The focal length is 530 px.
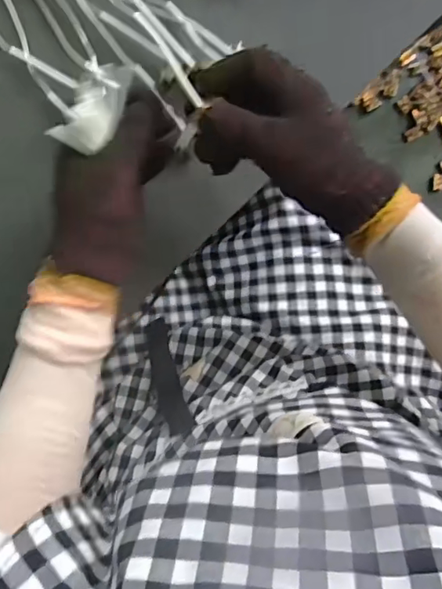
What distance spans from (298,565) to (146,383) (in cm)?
32.3

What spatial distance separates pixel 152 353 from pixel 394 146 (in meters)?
0.97

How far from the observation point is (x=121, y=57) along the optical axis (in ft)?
1.57

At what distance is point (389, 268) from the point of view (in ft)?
1.25

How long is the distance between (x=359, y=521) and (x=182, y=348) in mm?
323

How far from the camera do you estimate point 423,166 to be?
1.28 metres

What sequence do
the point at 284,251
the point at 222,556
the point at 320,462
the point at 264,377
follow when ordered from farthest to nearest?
the point at 284,251, the point at 264,377, the point at 320,462, the point at 222,556

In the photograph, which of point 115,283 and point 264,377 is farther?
point 264,377

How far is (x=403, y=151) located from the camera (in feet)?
4.20

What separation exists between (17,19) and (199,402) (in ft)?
1.29

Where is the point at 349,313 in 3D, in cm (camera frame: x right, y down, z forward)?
(12.9, 1.6, 56.2)

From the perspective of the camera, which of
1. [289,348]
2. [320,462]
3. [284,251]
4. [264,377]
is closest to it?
[320,462]

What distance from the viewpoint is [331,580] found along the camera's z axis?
0.728 feet

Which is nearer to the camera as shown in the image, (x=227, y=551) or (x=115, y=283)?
(x=227, y=551)

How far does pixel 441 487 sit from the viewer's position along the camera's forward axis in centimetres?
25.7

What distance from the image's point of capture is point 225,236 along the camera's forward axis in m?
0.61

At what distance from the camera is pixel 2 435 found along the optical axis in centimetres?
36.8

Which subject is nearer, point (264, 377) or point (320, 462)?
point (320, 462)

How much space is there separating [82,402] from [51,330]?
5.9cm

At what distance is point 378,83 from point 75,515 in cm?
120.7

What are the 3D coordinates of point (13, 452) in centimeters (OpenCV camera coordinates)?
(-14.2, 10.5, 36.6)

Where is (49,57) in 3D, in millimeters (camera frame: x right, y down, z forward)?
(-165, -228, 479)

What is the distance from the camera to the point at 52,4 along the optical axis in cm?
47.0
